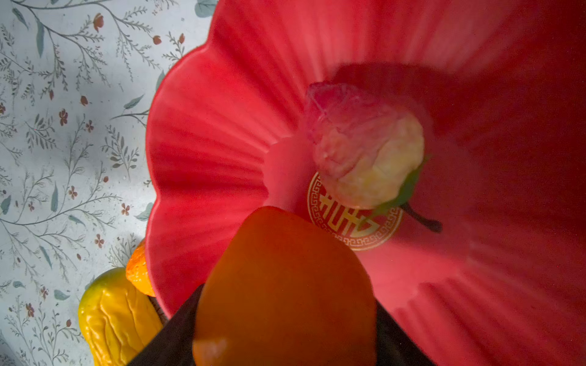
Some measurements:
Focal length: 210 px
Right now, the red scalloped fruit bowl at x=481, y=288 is 11.1 cm from the gripper tips.
